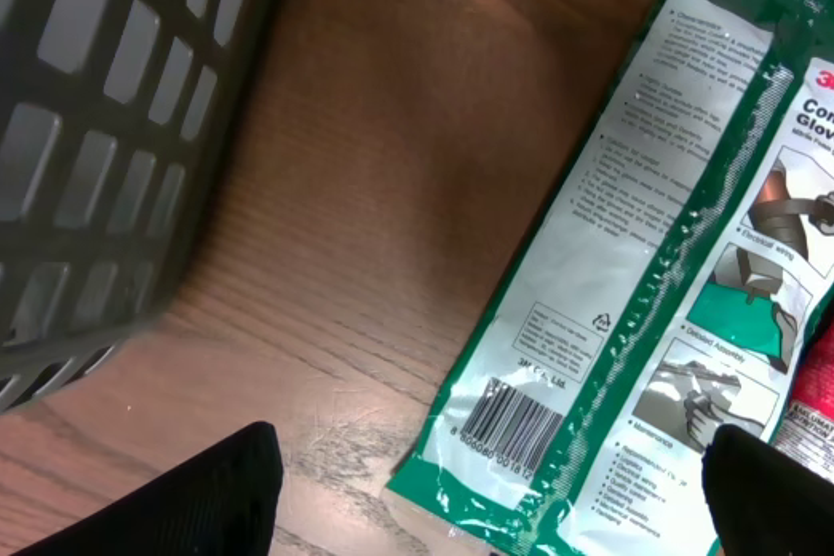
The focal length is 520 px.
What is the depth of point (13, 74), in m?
0.108
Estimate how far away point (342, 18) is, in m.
0.233
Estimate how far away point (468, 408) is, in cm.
22.5
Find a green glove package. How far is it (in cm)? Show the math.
Pixel: (782, 93)
Opposite edges: (547, 204), (804, 344)
Size in the image = √((804 − 547)² + (344 − 204)²) = 293 px
Real size ≈ 12.6 cm
Depth = focal length × real size / size in the image = 520 × 12.6 / 293 = 22.4 cm
